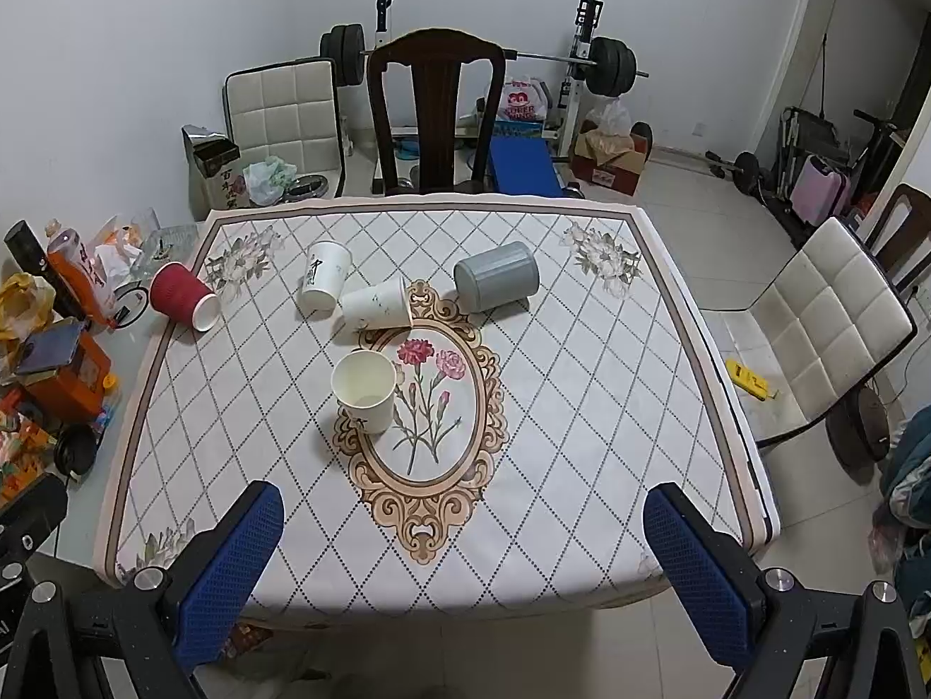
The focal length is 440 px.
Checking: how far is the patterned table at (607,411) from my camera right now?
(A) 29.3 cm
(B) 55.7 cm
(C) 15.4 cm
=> (B) 55.7 cm
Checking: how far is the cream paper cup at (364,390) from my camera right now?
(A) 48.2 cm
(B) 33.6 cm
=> (A) 48.2 cm
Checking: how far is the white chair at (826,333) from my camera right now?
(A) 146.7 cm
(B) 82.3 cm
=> (B) 82.3 cm
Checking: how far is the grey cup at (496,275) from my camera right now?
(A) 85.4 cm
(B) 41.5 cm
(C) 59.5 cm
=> (C) 59.5 cm
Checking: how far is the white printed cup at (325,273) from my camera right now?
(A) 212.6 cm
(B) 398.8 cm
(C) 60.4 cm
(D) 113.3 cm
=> (C) 60.4 cm
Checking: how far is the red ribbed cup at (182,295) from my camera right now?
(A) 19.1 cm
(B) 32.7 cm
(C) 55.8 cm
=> (C) 55.8 cm
